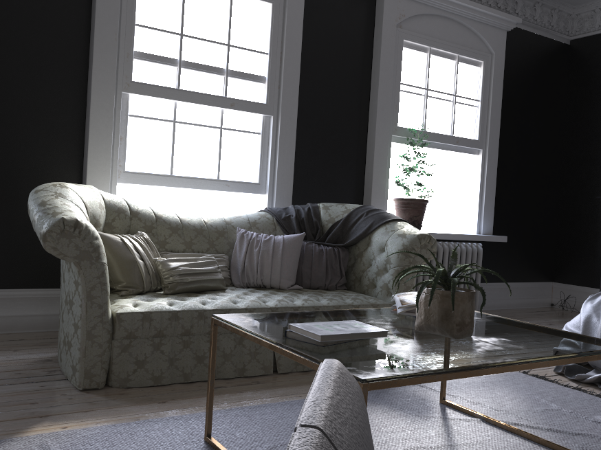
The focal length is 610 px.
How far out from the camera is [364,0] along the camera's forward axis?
20.3 feet

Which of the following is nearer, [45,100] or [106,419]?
[106,419]

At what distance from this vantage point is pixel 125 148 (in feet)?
16.3

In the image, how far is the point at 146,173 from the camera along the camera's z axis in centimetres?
505

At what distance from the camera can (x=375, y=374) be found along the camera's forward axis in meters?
1.82

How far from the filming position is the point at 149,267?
401 centimetres

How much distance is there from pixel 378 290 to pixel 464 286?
2408 millimetres

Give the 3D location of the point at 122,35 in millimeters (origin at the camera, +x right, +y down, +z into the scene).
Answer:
(-1398, -1493, 4844)

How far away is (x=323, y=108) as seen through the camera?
236 inches

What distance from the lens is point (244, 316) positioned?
8.79ft

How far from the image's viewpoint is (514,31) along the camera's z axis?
737 centimetres

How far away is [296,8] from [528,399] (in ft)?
12.8

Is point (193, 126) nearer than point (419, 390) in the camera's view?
No

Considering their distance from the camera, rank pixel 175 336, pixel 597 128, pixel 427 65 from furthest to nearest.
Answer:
pixel 597 128 > pixel 427 65 > pixel 175 336

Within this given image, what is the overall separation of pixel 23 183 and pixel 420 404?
329cm

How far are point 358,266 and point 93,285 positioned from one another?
7.19 feet

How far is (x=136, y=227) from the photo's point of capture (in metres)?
4.36

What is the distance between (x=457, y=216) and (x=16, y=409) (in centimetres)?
564

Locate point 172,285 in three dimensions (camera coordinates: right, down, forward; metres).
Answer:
(-0.82, 0.39, 3.97)

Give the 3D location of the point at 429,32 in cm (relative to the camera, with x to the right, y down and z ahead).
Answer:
(139, -207, 653)

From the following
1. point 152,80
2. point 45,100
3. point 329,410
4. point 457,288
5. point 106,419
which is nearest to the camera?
point 329,410

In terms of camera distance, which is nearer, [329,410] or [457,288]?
[329,410]

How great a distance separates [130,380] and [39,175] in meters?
2.05
